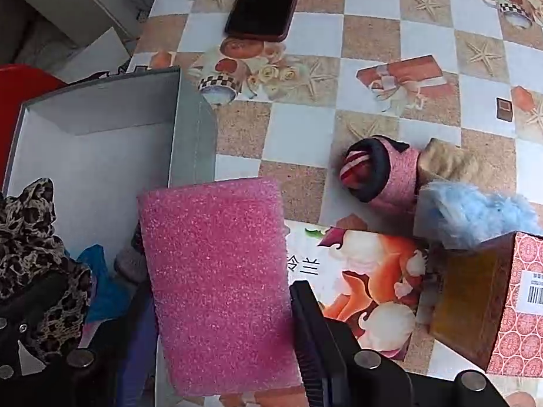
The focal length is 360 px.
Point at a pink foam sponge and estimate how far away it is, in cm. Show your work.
Location: (215, 239)
Edge pixels: (153, 295), (287, 280)
Size in the image = √((287 - 153)² + (295 - 280)²) = 135 px
True size ≈ 4.1 cm
Distance from the camera = focal length · true size / size in the image = 360 · 4.1 / 135 = 10.9 cm
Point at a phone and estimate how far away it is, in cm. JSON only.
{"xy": [265, 5], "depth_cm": 39.1}
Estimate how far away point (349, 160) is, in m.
0.306
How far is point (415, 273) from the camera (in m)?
0.233
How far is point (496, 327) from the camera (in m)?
0.141
